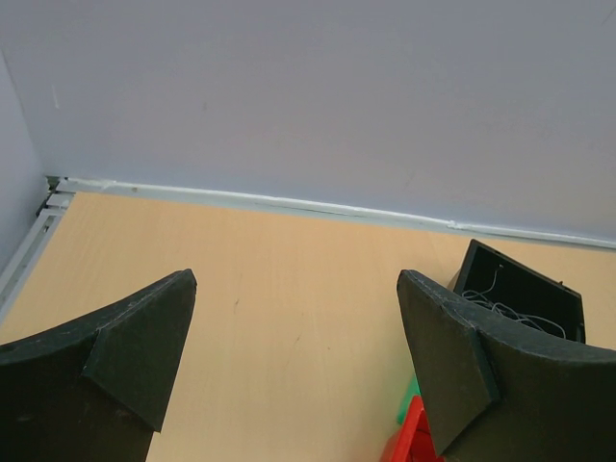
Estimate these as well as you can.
**Which is the closer of the two, pixel x=222, y=414 or pixel x=171, y=66?**
Closer: pixel x=222, y=414

**How far are pixel x=79, y=56 and pixel x=136, y=322 from each other? No need to be exact.**
Approximately 17 in.

**how far away is pixel x=79, y=56 from the camera in this shot
No need to be exact.**
The camera is 16 in from pixel x=79, y=56.

**Distance between pixel x=543, y=134 and pixel x=222, y=414 please
No need to be exact.**
It comes to 21 in.

**Measured from the camera, is pixel x=158, y=60 farther than pixel x=286, y=173?**
nope

**If I'm looking through this camera, how far away is pixel x=136, y=322? No need to be exact.**
Looks like 4 in.

**How far away from the viewer does pixel x=543, y=134 sit? No need to be exact.**
21 in.

